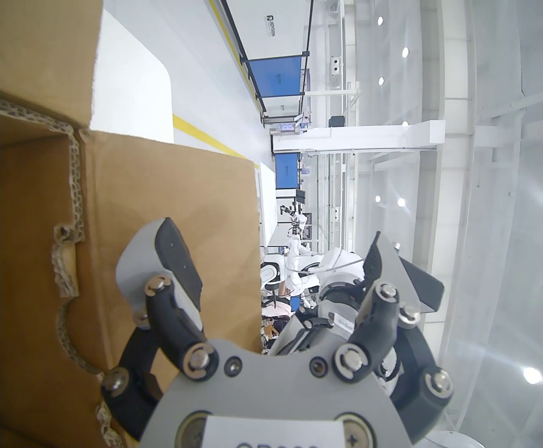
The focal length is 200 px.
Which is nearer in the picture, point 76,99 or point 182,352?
point 182,352

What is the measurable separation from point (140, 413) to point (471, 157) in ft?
18.171

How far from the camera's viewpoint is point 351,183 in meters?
6.089

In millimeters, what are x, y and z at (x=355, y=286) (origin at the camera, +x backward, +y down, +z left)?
(-283, 87, -111)

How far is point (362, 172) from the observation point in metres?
5.834

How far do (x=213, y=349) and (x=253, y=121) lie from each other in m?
4.711

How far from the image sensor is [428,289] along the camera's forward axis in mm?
184

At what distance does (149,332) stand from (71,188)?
0.086 m

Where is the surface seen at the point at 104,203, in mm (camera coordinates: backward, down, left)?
(-111, -12, 98)

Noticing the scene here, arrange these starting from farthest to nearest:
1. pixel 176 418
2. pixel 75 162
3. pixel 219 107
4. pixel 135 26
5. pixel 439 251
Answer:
1. pixel 439 251
2. pixel 219 107
3. pixel 135 26
4. pixel 75 162
5. pixel 176 418

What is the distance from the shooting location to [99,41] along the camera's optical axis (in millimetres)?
250

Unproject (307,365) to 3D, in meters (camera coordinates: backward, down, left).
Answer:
(-0.060, 0.043, -0.009)

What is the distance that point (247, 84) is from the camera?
364.8 centimetres

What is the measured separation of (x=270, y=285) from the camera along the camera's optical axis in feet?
6.331

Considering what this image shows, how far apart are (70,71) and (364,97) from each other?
244.55 inches

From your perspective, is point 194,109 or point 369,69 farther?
point 369,69

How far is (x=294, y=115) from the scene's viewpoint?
524.0 cm

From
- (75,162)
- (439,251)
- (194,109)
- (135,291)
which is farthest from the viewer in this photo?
(439,251)

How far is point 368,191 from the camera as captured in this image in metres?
5.908

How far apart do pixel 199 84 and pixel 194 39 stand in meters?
0.384

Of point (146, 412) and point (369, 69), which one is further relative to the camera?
point (369, 69)

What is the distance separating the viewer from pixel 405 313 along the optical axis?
0.077 meters

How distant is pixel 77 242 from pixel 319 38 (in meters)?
6.036
